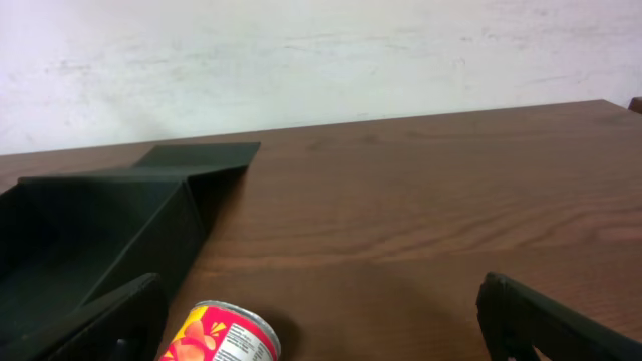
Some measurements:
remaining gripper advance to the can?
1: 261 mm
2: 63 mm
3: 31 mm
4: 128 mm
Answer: 2
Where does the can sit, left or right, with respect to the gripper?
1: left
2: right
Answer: 1
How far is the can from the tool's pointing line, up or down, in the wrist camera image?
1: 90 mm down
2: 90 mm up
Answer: 1
